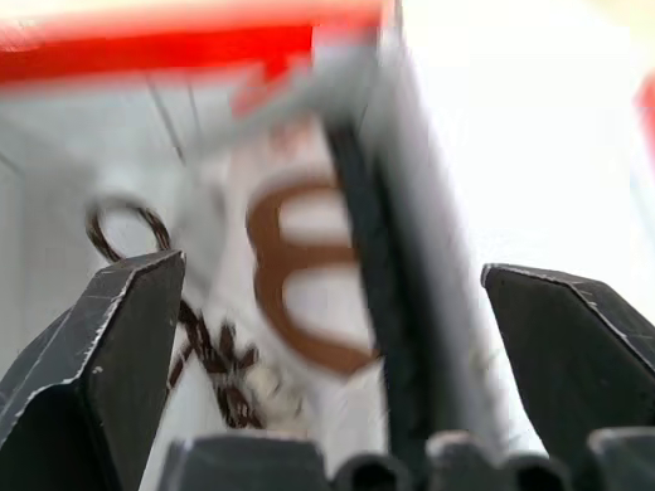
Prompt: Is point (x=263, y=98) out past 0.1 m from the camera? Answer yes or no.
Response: yes

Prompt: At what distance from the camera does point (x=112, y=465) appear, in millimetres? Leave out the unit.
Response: 61

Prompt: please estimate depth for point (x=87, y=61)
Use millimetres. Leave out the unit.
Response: 139

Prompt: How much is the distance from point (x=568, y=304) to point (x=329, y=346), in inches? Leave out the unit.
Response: 3.1

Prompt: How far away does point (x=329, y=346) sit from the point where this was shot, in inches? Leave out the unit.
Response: 5.7

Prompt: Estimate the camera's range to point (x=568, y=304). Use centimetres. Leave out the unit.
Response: 7.7

